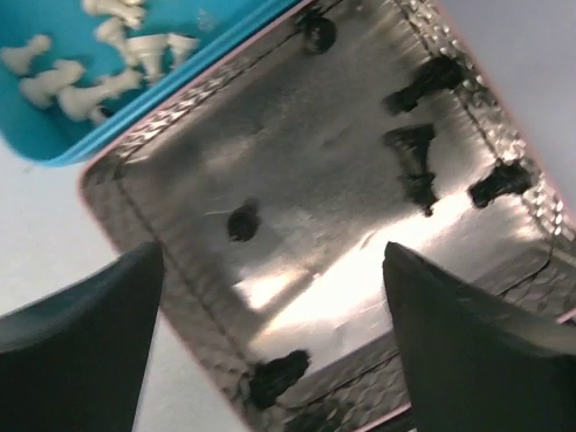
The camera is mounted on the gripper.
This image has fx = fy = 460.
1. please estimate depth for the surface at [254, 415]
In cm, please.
22.9
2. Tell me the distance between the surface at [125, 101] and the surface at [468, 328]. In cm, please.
20.4
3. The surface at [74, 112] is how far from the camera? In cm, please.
22.4
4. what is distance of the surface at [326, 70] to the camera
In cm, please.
22.7
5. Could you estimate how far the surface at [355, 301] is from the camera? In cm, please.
24.9
